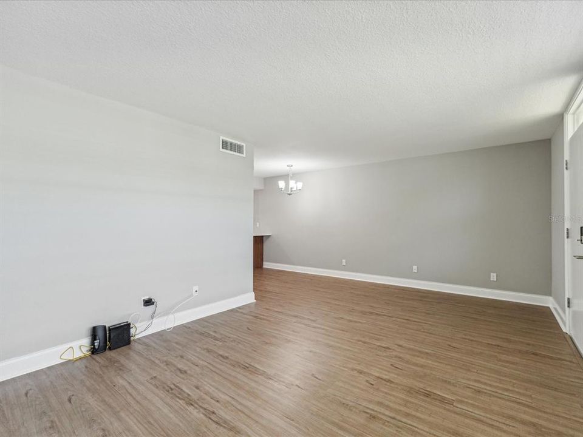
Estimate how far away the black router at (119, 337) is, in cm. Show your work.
Endpoints: (119, 323), (119, 348)
Physical size ≈ 24.9 cm
Size in the image = 348 − 323 = 25 px
Focal length ≈ 300 px
Depth = focal length × physical size ÷ size in the image = 300 × 24.9 ÷ 25 = 298.8 cm
